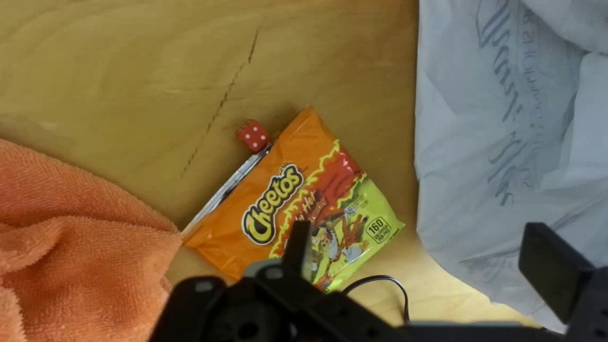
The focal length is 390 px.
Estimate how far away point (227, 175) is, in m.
0.261
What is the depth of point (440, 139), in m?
0.325
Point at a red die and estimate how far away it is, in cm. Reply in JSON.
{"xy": [253, 135], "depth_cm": 25.1}
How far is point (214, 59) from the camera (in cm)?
24.2
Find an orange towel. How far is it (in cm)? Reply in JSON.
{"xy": [74, 254], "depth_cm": 19.9}
